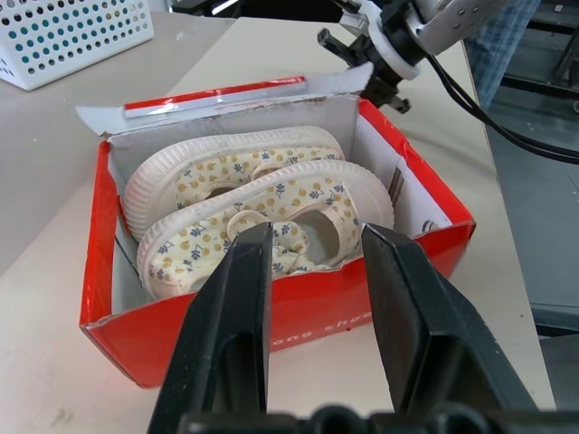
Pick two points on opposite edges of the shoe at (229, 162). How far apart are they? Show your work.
True size: about 13.7 cm
Edge pixels: (124, 205), (318, 127)
Size in pixels = sqrt((318 - 124)^2 + (205 - 127)^2) = 209 px
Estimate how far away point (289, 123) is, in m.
0.260
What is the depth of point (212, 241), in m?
0.185
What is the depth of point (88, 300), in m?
0.143
